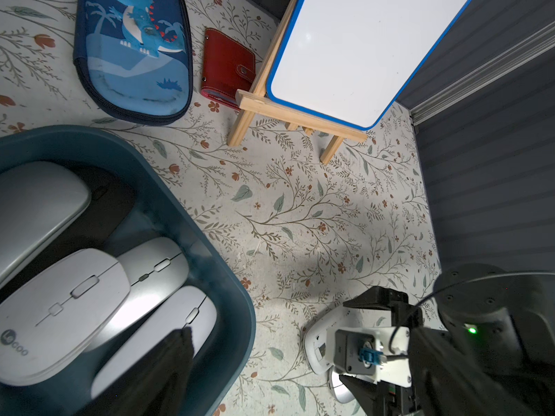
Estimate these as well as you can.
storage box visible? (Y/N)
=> Y
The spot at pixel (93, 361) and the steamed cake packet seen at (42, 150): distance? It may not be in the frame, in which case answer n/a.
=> n/a
